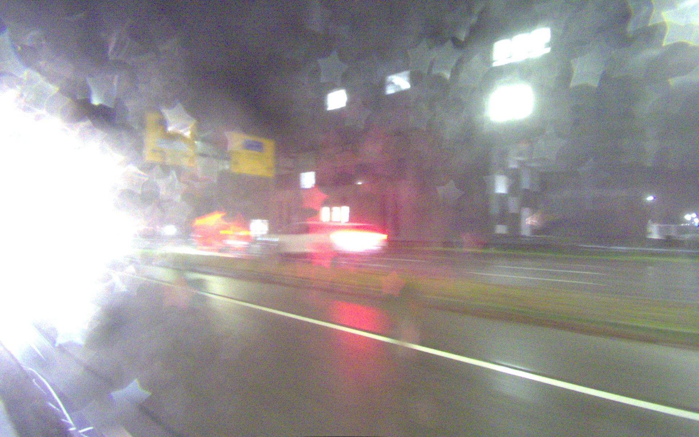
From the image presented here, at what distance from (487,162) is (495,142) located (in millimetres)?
1514

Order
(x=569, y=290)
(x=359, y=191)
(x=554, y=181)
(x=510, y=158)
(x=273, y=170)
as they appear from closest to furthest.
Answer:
(x=569, y=290) → (x=273, y=170) → (x=510, y=158) → (x=359, y=191) → (x=554, y=181)

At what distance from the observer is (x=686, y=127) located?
51.1 ft

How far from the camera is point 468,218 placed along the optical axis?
93.0 ft

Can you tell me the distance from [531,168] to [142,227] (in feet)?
208

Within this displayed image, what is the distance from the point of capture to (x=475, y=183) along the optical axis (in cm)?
2804

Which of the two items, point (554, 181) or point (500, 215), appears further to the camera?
point (554, 181)

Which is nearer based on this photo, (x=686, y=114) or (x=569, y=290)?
(x=569, y=290)

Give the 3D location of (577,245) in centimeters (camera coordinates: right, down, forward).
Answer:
(1507, 182, 2350)

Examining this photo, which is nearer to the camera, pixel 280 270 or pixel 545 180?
pixel 280 270

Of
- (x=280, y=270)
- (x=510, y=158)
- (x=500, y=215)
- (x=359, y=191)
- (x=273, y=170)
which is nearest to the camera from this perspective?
(x=280, y=270)

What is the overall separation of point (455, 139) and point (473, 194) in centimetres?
585

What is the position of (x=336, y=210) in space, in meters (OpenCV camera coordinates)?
(-0.73, -0.70, 36.95)

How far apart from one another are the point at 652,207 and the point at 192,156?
4174 centimetres

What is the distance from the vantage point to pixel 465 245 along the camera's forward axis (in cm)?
2490

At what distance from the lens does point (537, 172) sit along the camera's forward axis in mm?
41692

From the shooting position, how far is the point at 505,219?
87.7 ft

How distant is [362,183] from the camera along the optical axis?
1389 inches

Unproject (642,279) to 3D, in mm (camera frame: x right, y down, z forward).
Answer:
(7812, 1573, 9525)

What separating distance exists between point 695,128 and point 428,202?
56.3ft

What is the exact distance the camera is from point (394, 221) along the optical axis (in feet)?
108

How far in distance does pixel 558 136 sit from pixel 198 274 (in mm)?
24382

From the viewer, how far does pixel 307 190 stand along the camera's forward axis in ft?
131
